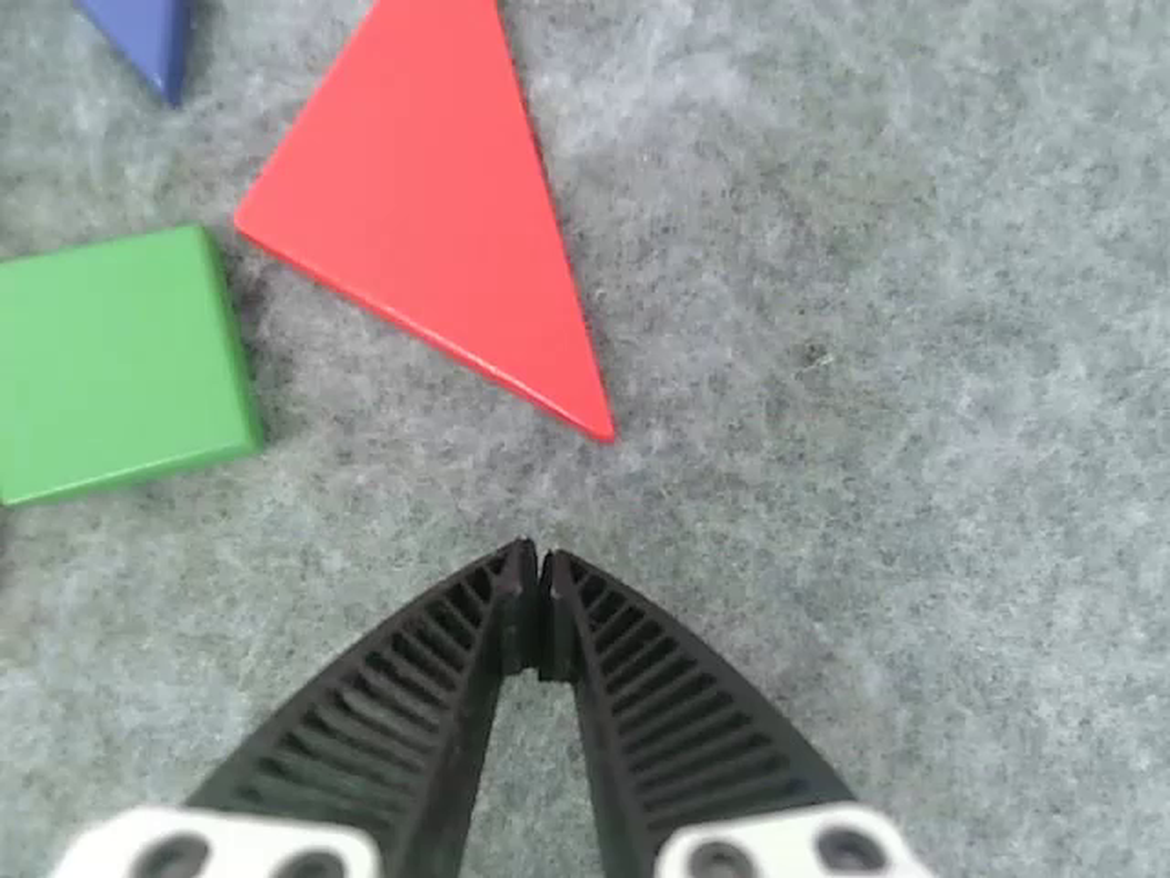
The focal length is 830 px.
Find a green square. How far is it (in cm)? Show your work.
Pixel: (116, 357)
Edge pixels: (88, 246), (134, 479)
Apparent size = √((134 - 88)² + (479 - 246)²) = 237 px
True size ≈ 3.5 cm
Depth = focal length · true size / apparent size = 830 · 3.5 / 237 = 12.3 cm
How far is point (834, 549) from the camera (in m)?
0.140
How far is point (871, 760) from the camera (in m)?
0.138
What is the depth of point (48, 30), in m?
0.132
